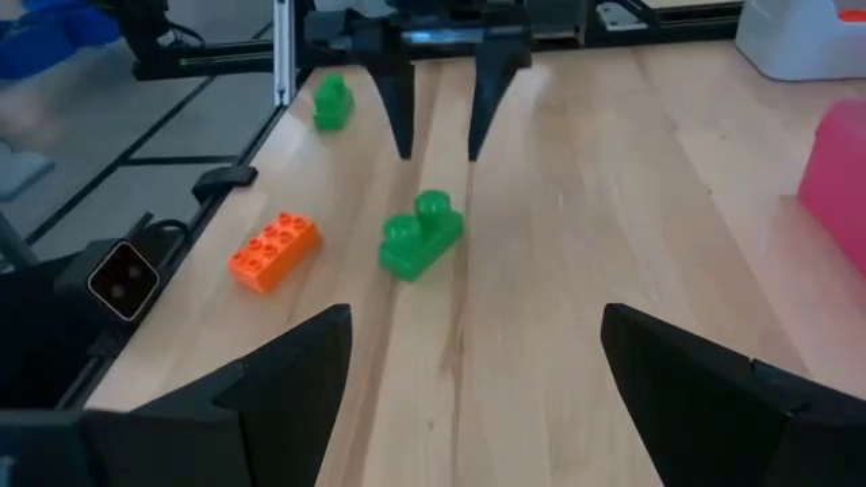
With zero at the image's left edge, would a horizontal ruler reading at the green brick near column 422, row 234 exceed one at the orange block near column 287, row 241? yes
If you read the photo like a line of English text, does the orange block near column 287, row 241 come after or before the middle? before
